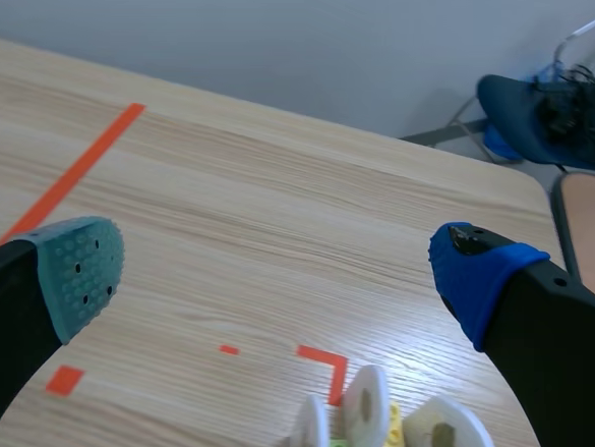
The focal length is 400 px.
Between point (511, 145) and point (321, 127), the lens is nearest to point (321, 127).
The range from the camera to point (522, 292) is 81 millimeters.
Checking point (476, 38) against point (299, 183), the farther from the camera turns out to be point (476, 38).
From point (285, 50) to point (511, 145) it is 722 millimeters.
Point (138, 411) has a depth from the camera of 290 millimeters.
Point (285, 50) has a depth from the camera of 1104 millimeters.
From point (321, 127) to point (522, 292) it is 469 millimeters.
